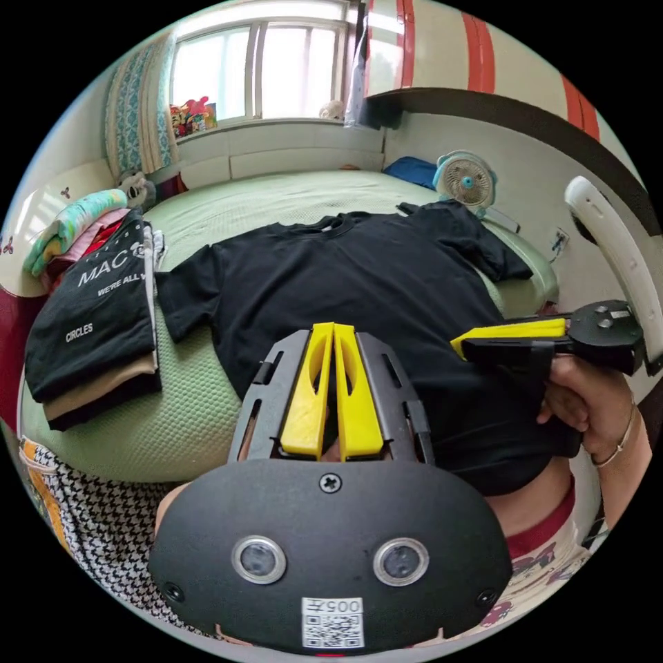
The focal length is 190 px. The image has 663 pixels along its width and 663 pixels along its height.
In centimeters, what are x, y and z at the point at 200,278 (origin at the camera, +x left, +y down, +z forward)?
(25.4, -10.8, 30.7)

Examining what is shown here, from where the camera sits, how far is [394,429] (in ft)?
0.22

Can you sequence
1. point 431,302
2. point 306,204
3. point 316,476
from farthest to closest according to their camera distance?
point 306,204
point 431,302
point 316,476

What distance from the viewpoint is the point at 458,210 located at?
545 millimetres

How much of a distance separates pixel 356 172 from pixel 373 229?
147.9 cm

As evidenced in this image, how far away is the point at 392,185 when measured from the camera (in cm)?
100.4

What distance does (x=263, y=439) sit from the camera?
0.06 metres

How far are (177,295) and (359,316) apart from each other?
334mm

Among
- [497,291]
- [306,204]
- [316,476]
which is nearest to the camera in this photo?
[316,476]

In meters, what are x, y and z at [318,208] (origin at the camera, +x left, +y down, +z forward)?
(0.054, -0.422, 0.565)

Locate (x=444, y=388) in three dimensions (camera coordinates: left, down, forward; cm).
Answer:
(-12.6, 6.0, 19.6)

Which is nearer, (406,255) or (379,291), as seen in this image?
(379,291)

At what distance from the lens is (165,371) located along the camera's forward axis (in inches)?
8.69

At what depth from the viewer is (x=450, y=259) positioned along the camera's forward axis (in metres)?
0.39

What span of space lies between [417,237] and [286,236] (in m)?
0.33

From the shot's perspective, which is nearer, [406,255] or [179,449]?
[179,449]

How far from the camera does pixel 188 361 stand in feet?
0.78

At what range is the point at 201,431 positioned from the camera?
199mm

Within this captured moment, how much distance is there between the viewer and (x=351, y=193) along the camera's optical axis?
2.409 ft

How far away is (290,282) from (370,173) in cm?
176.5

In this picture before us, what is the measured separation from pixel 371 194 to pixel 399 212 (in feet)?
0.92

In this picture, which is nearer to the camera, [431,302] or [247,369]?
[247,369]

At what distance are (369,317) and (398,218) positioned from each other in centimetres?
43.1
